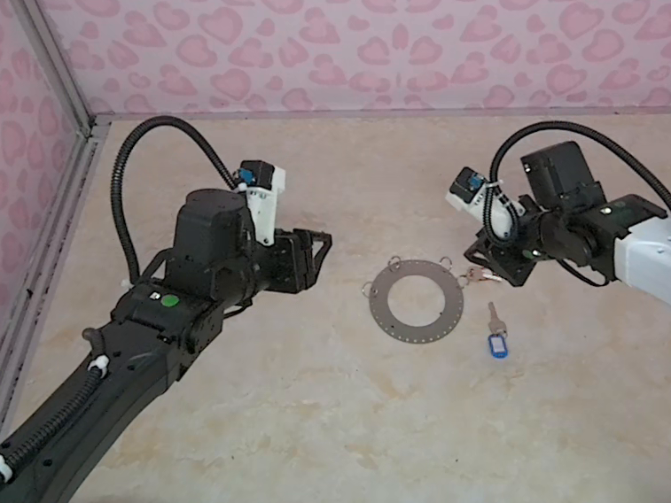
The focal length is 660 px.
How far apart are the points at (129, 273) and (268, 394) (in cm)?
34.7
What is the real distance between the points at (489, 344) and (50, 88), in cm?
85.7
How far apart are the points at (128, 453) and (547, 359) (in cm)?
57.3
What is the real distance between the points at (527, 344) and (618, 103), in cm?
54.6
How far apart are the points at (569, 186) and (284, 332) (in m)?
0.479
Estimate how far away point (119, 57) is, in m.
1.158
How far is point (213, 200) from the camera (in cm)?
64.1
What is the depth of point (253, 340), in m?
0.953
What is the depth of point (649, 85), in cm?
121.7
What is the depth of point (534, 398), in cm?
89.4
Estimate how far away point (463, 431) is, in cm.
86.3
